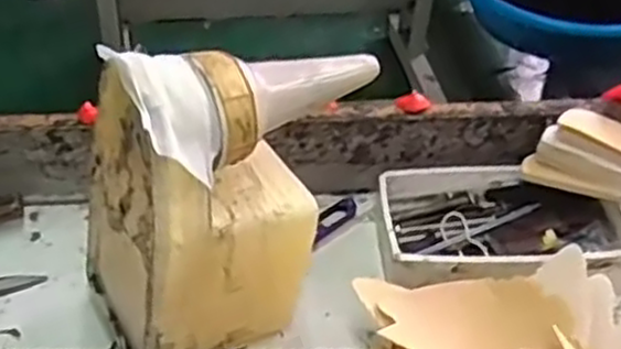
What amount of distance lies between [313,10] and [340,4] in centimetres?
7.1

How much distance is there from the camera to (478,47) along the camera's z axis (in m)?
2.19

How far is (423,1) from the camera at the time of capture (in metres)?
2.05

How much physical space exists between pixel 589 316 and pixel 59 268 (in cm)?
39.4

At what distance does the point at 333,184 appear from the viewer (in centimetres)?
68.3

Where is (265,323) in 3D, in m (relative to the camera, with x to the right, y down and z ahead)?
(-0.032, 0.105, 0.563)

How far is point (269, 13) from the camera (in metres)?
2.12

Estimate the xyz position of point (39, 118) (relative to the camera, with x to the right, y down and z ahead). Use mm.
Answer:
(-216, -45, 635)

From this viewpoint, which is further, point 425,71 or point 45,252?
point 425,71

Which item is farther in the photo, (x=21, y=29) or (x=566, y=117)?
(x=21, y=29)

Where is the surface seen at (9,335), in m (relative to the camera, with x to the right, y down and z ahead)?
(-0.217, 0.116, 0.574)

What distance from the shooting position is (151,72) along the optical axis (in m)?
0.44

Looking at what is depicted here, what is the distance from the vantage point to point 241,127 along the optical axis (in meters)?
0.47

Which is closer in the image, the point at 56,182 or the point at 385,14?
the point at 56,182

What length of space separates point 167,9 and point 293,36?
353 mm

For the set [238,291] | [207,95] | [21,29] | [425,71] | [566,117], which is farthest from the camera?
[21,29]

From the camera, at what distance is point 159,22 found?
207.0 cm

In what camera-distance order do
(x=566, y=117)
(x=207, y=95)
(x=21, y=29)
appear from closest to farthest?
1. (x=207, y=95)
2. (x=566, y=117)
3. (x=21, y=29)

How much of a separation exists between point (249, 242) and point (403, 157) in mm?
214

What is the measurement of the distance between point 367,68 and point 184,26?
162.8 cm

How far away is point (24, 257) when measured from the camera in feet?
2.08

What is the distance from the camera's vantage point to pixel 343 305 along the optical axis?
0.60 m

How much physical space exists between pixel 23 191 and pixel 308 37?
1582 millimetres
